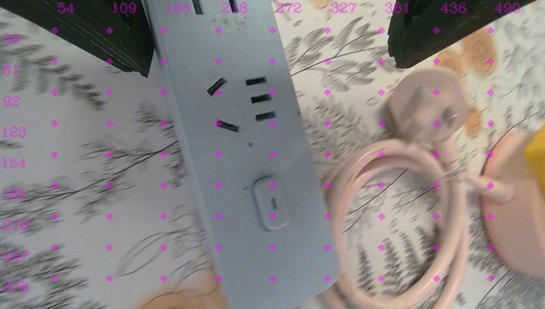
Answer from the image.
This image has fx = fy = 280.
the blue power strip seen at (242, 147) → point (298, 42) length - 0.074 m
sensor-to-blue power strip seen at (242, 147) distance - 0.091 m
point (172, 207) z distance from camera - 0.109 m
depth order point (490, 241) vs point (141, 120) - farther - point (490, 241)
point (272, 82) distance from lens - 0.096 m
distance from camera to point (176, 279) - 0.107 m
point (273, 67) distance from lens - 0.097 m
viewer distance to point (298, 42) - 0.138 m
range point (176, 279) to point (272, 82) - 0.084 m
